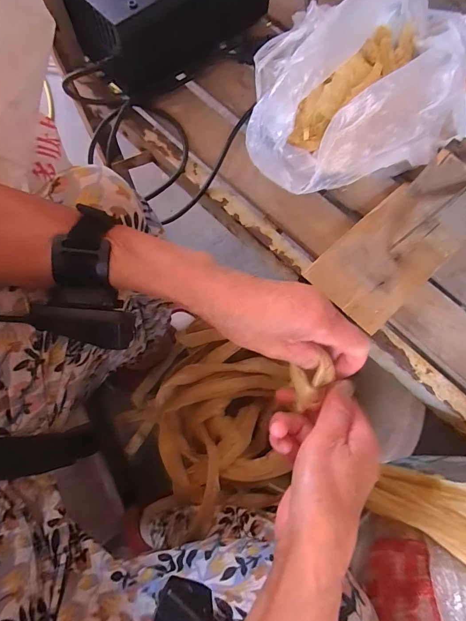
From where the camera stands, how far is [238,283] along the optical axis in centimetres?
23.8

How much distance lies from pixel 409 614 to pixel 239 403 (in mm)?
242

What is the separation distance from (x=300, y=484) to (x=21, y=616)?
0.207 meters

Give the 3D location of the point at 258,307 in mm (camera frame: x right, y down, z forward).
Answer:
(17, -2, 232)

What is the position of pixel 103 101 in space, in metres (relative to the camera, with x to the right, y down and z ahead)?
(-0.148, -0.239, 0.387)

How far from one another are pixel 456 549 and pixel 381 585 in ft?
0.200

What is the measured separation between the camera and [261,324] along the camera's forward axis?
23.3 cm

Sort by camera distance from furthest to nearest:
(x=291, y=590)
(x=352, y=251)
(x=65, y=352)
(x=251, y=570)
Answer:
(x=352, y=251), (x=65, y=352), (x=251, y=570), (x=291, y=590)

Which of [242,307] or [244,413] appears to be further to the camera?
[244,413]

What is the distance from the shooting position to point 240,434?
15.60 inches

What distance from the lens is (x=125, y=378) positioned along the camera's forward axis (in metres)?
0.660

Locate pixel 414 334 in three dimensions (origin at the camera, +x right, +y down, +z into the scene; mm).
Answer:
(172, 22, 331)

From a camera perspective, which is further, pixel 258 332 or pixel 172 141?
pixel 172 141

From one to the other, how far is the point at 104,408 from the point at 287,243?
1.584 ft

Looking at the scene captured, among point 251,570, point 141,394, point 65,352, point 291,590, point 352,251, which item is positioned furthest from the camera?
point 141,394

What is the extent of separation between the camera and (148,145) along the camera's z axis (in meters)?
0.388

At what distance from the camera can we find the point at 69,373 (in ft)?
0.996

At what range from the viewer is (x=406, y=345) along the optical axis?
12.99 inches

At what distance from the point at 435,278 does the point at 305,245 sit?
0.133 m

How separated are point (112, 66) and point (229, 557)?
0.498 m

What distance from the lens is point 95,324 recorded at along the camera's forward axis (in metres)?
0.252

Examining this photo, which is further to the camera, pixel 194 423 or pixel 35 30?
pixel 194 423

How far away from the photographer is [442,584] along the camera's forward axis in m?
0.250
